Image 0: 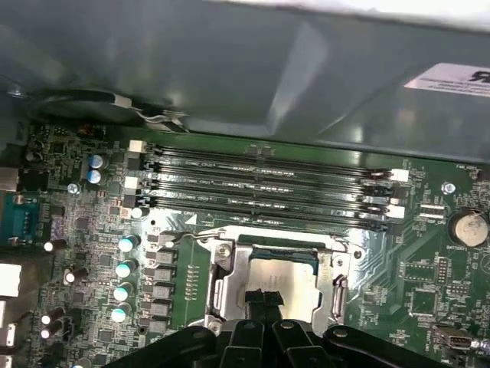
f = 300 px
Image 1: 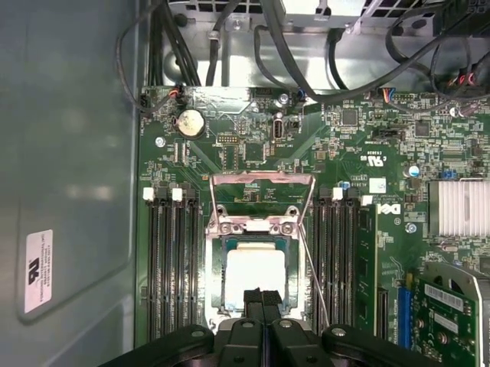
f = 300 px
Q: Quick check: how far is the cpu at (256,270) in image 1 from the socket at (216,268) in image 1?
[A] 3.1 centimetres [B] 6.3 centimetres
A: A
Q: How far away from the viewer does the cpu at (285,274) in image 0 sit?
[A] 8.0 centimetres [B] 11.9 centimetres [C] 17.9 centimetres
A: C
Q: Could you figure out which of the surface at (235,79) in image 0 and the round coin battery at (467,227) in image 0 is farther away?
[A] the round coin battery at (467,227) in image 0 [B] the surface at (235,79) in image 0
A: A
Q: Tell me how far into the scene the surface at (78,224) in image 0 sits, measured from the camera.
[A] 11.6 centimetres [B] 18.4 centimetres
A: B
